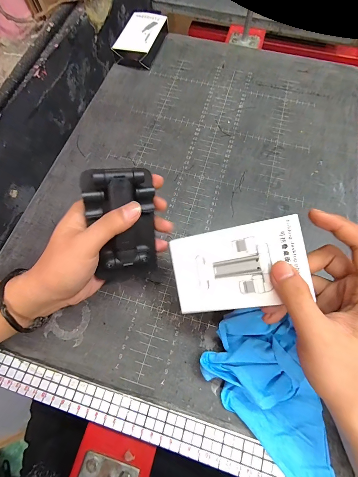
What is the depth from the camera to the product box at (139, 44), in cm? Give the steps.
Opposite edges: (153, 12), (126, 66)
Actual size parallel to the image plane ≈ 11.5 cm
Size in pixels = √((153 − 126)² + (66 − 12)²) = 60 px
Focal length ≈ 240 px
Depth = focal length × actual size ÷ size in pixels = 240 × 11.5 ÷ 60 = 46.0 cm
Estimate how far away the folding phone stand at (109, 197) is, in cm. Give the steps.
Opposite edges: (110, 169), (128, 278)
Actual size parallel to the image plane ≈ 10.6 cm
Size in pixels = √((128 − 110)² + (278 − 169)²) = 110 px
Depth = focal length × actual size ÷ size in pixels = 240 × 10.6 ÷ 110 = 23.1 cm
